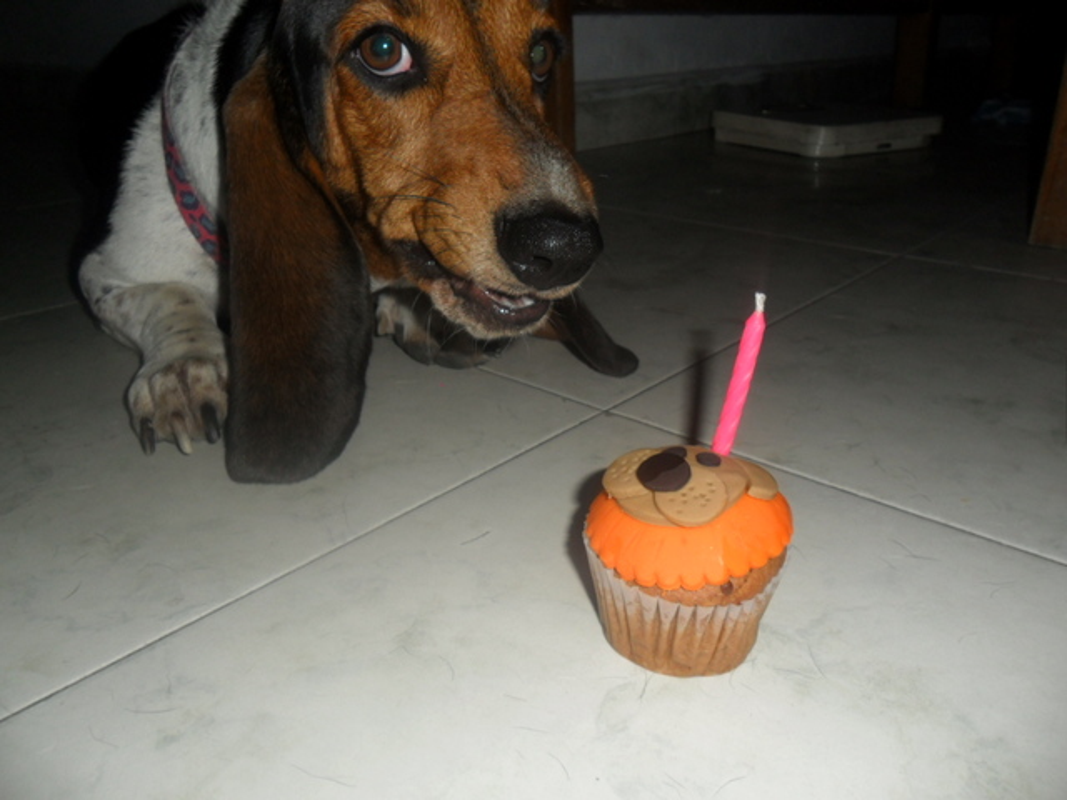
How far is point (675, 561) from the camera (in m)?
0.254
